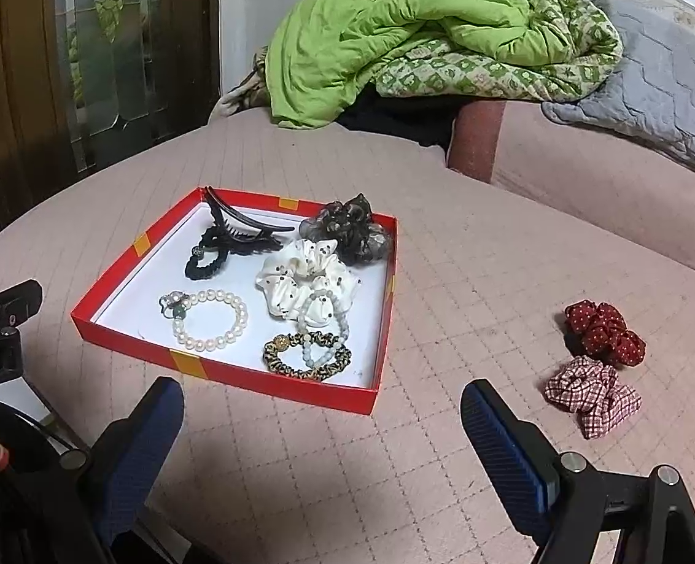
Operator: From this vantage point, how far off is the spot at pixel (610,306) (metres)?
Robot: About 0.352 m.
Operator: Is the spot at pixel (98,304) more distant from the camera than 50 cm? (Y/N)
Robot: N.
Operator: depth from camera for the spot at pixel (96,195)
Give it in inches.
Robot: About 19.2 in.
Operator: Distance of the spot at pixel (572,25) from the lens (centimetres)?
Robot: About 52.2 cm.
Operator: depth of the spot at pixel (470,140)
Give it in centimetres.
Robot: About 69.0 cm.
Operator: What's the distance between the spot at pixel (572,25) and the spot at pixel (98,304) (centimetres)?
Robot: About 90.0 cm.
